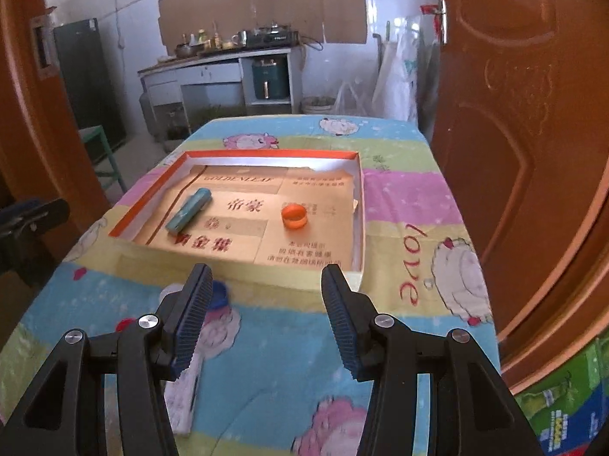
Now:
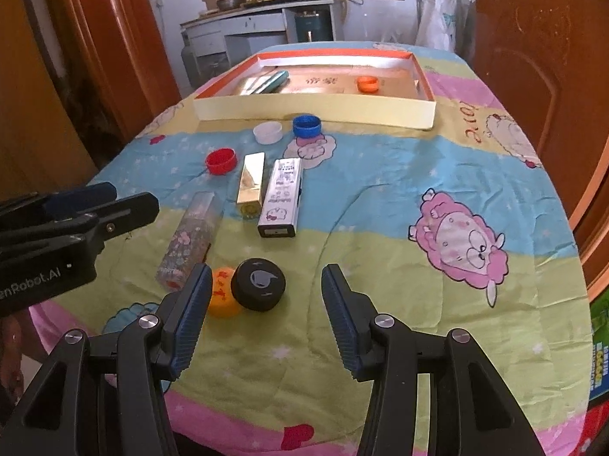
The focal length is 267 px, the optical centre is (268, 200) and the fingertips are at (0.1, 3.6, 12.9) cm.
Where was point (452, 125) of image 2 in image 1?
[386, 280]
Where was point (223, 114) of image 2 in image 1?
[137, 256]
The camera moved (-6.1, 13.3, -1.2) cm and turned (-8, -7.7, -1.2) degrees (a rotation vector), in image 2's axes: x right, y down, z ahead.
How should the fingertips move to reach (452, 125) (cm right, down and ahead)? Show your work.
In image 1: (386, 280)
Lens distortion: too large to triangulate
Depth ≈ 24.1 cm
Right of the camera ≈ 20.8 cm
Down from the camera ≈ -8.5 cm
Offset = (right, down, depth) − fingertips = (20.8, -8.5, 24.1) − (0.1, 3.6, 12.9) = (20.7, -12.1, 11.2) cm
Is that point where the fingertips would close? no
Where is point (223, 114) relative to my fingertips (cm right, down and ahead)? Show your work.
In image 1: (137, 256)
Lens distortion: too large to triangulate
Depth ≈ 33.0 cm
Right of the camera ≈ -5.9 cm
Down from the camera ≈ -11.1 cm
Offset = (right, down, depth) − fingertips = (-5.9, -11.1, 33.0) − (0.1, 3.6, 12.9) = (-6.0, -14.7, 20.1) cm
Is that point where the fingertips would close? no
